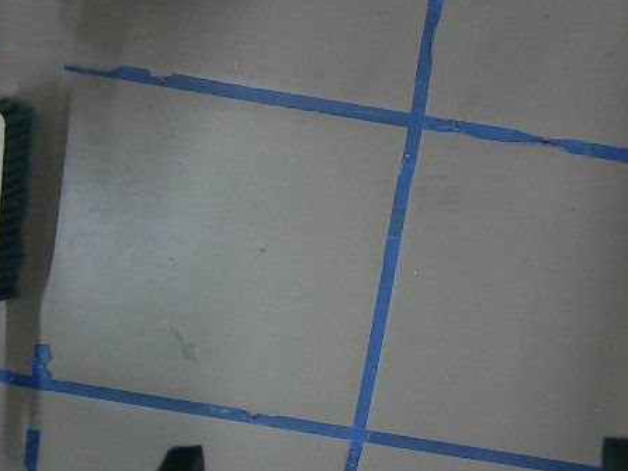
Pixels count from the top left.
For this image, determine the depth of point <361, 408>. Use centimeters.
49.7
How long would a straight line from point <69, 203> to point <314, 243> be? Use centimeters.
18.0
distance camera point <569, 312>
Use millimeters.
473
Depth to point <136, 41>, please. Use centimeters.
46.0
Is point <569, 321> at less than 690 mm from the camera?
Yep
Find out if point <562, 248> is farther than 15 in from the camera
Yep
